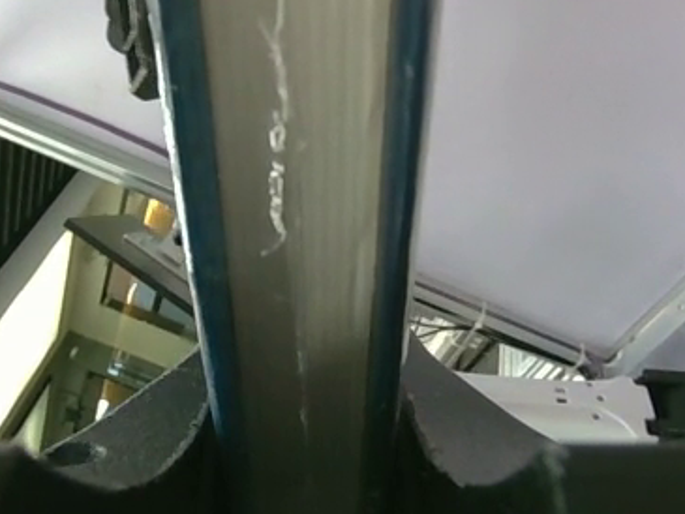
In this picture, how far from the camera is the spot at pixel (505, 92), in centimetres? 75
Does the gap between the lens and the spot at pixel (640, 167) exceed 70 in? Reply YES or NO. NO
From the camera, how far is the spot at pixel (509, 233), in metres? 0.88
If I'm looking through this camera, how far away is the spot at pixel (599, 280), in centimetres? 91
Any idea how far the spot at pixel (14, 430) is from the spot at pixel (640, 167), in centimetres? 399
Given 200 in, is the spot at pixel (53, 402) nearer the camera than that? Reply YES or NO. YES
